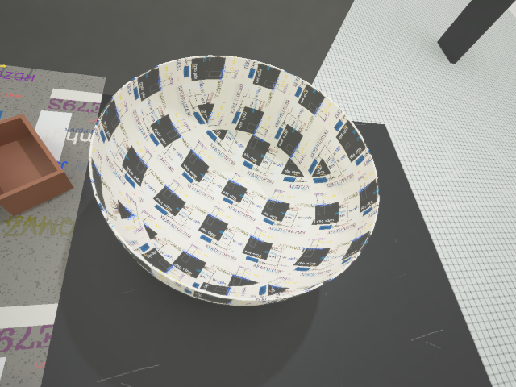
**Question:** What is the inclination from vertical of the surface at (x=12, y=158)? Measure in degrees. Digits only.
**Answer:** 90

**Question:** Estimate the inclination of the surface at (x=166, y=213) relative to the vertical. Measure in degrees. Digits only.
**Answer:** 55

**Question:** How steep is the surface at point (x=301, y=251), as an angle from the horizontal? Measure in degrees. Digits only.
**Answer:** 48

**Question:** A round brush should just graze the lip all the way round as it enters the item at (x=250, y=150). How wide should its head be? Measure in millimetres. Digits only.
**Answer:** 236

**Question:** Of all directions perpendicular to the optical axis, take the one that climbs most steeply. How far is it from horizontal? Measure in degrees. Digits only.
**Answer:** 33

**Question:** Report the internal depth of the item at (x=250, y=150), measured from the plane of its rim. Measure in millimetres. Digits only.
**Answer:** 116

